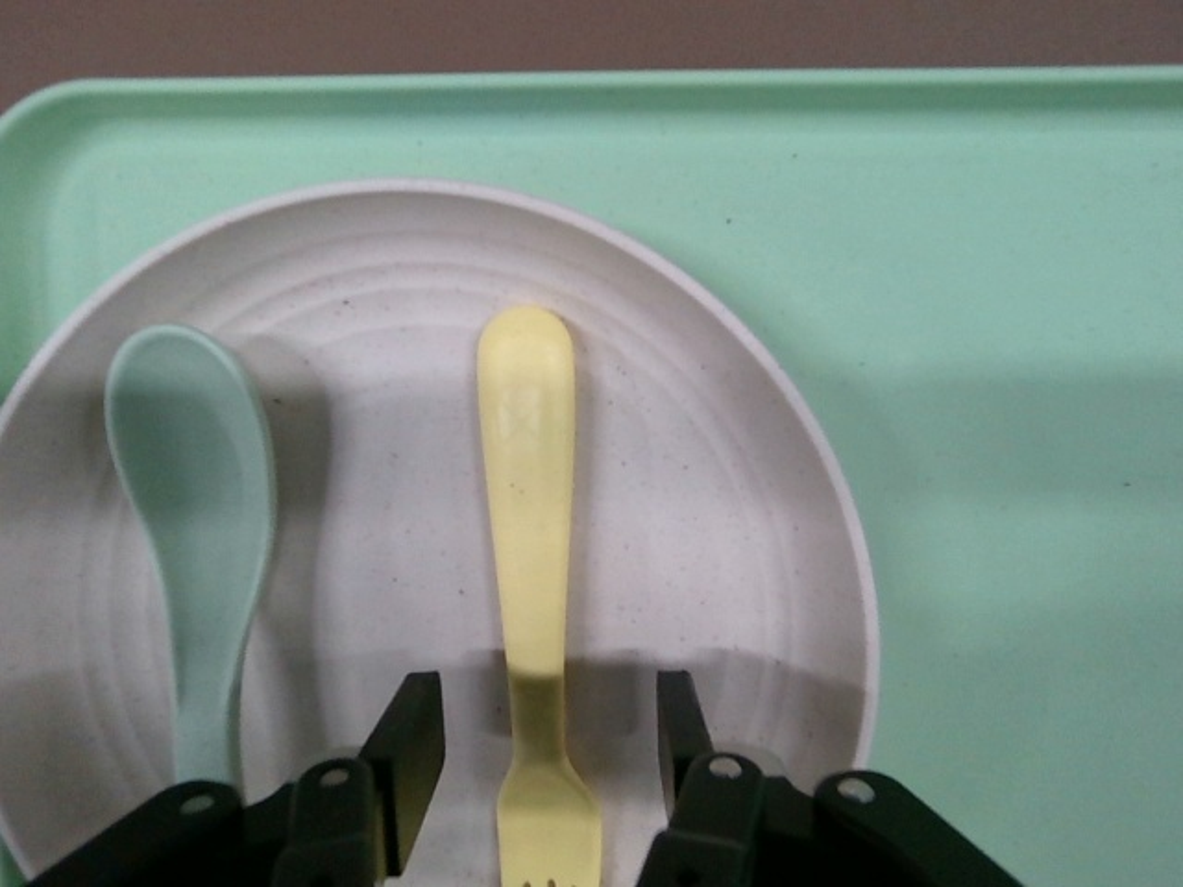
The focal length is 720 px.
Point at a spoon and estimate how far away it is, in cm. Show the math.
Pixel: (187, 424)
Opposite edges: (166, 325), (240, 691)
Apparent span = sqrt((240 - 166)^2 + (691 - 325)^2) = 373 px
Real span: about 8.5 cm
Distance = focal length * real span / apparent span = 720 * 8.5 / 373 = 16.4 cm
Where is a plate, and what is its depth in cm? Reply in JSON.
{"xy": [721, 564], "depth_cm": 16.8}
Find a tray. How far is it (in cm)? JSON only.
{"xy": [951, 244], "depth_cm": 16.4}
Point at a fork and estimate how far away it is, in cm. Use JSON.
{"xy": [548, 814], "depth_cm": 16.8}
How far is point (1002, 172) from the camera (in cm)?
16.2
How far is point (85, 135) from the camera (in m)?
0.169
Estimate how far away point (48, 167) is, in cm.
16.9
